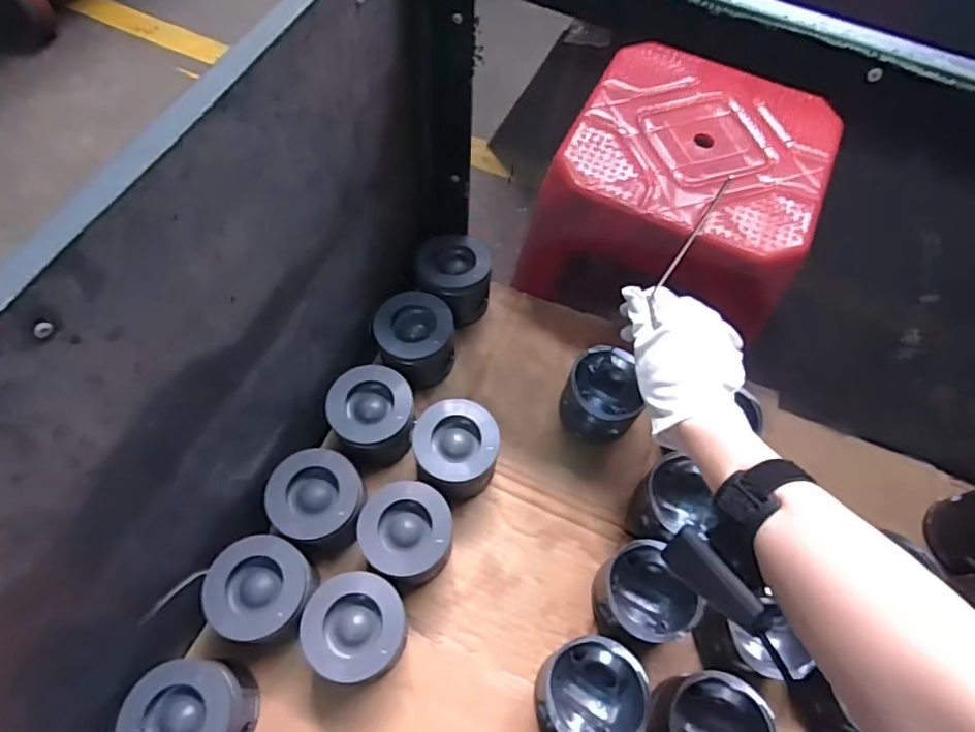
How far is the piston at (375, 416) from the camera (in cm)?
60.5
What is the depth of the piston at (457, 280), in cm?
69.2
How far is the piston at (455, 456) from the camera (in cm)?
60.1
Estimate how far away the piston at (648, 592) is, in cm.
55.6
